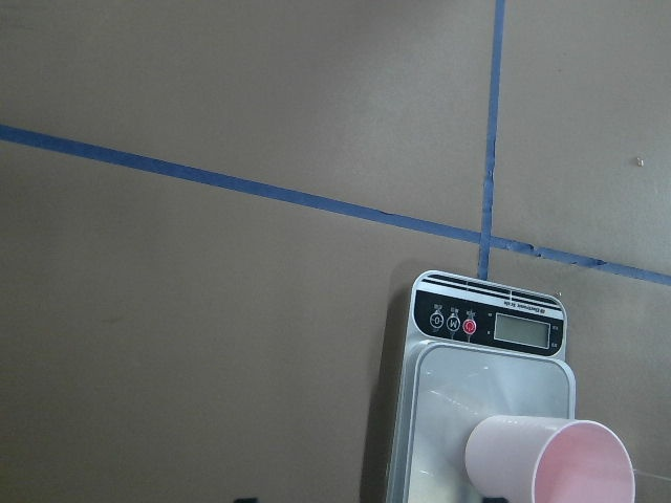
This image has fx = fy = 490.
> If you stretched a string from point <182, 102> straight to point <189, 435>, how long would it be? Measure in inches.
9.1
> If you stretched a string from point <345, 454> straight to point <217, 50>, how long would it be? Measure in inches.
12.3
> If you stretched a string from point <584, 149> straight to point <656, 61>, how long would it be? Measure in inches.
6.3
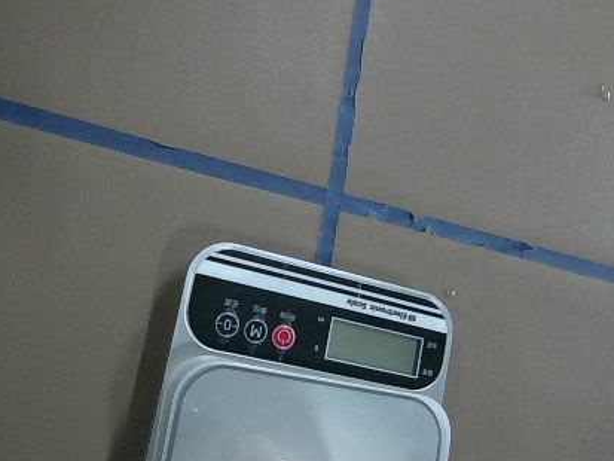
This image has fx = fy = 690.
> If you stretched a string from point <61, 136> straight to point <327, 275>, how long would it be? Measure in inches.
5.6
> If you stretched a string from point <419, 249> straight to point <556, 266>, how long would it be? Measure in inches.
3.9
> If you stretched a string from point <20, 246> straight to point <613, 436>, how long would it be? Measure in inches.
14.3
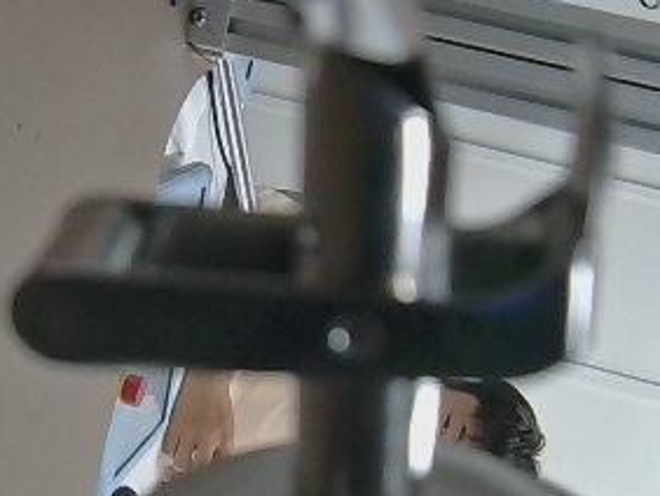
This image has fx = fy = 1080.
> If you stretched a string from point <399, 263> straight to point <85, 120>, how long would it be? Measure in inches.
15.5
> If you stretched a string from point <267, 291> straight to point <80, 59>, how long would it be? Measure in inches.
14.5
> If you stretched a string from point <619, 92> straight to point <8, 157>, how long would it be? Measure in inches.
12.4
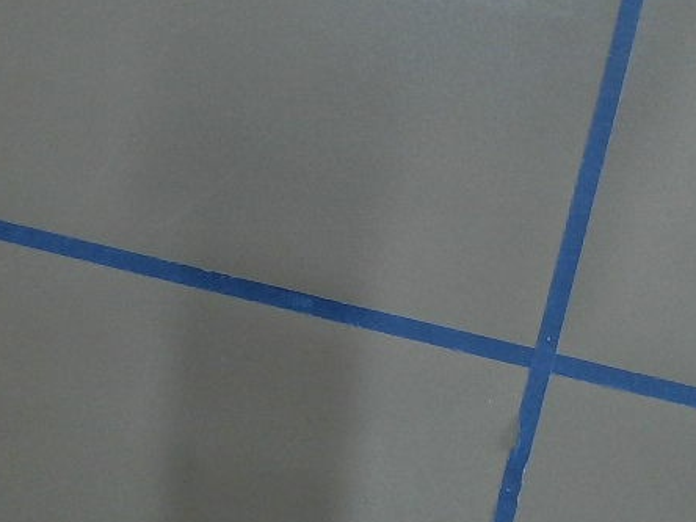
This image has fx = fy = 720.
> If you stretched a string from point <221, 52> straight to point <281, 319>, how long would it be? Measure in inches.
5.2
> If you stretched a string from point <224, 369> straight to point <518, 229>, how long would it be? Measure in inches.
6.2
> If you stretched a string from point <604, 24> straight to point <474, 351>, how long would it be? Measure in inches.
6.6
